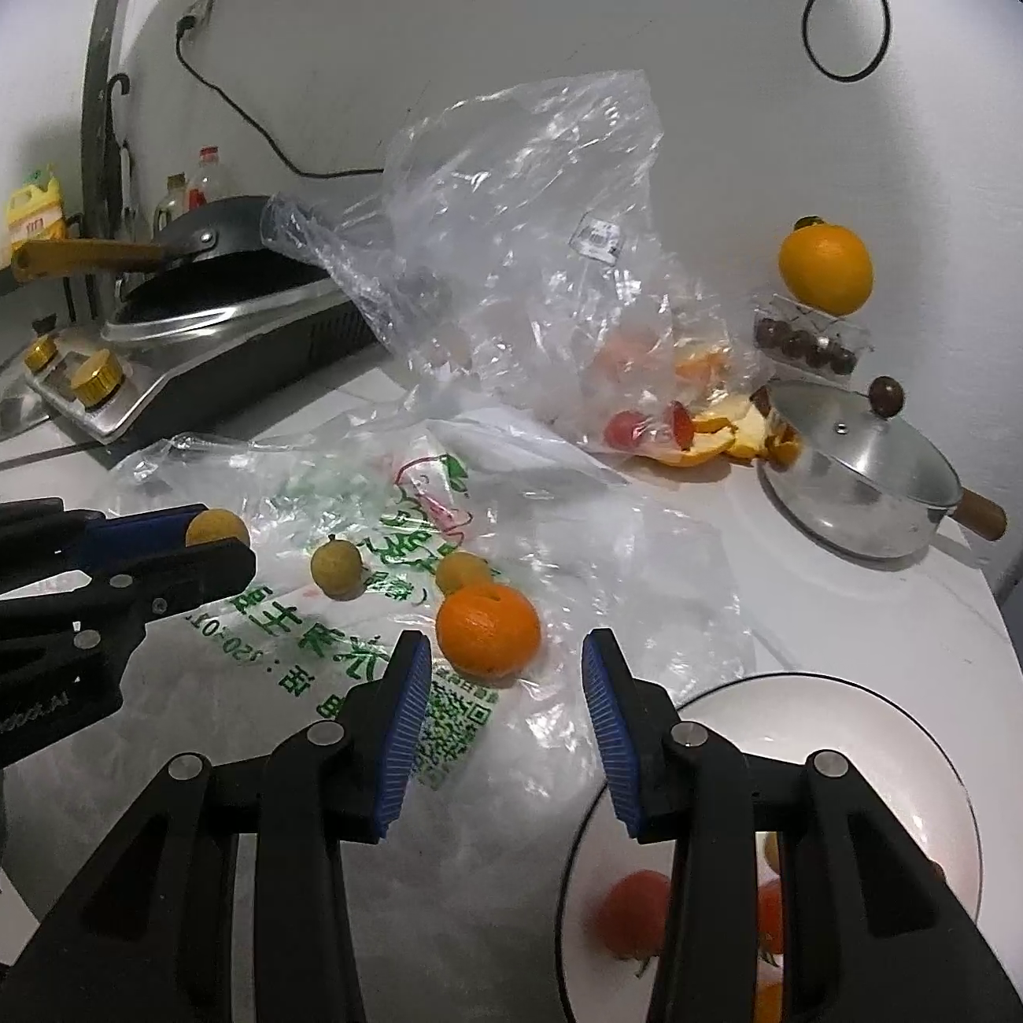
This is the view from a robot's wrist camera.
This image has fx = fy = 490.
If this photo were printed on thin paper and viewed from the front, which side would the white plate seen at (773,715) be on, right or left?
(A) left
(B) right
B
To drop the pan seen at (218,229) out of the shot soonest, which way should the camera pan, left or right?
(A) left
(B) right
B
